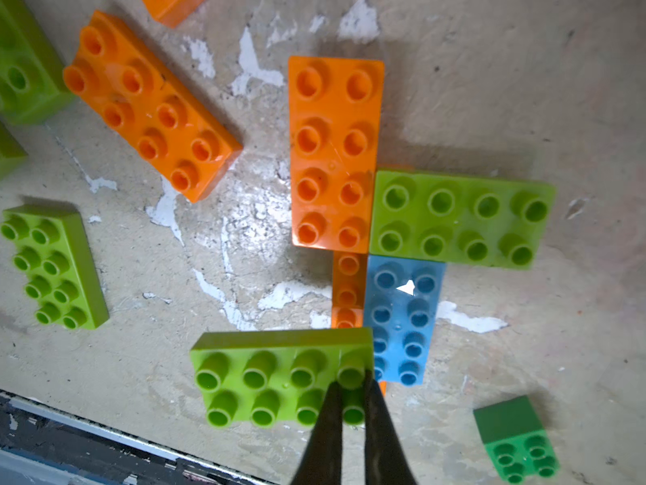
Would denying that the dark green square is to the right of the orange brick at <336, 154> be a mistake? yes
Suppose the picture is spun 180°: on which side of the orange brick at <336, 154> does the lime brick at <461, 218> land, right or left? left
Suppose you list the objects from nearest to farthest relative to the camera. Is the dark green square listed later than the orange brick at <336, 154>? yes
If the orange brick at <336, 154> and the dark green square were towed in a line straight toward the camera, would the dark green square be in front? no
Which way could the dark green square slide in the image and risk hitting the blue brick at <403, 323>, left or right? left
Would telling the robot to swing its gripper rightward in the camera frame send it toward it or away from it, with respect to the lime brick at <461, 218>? toward it
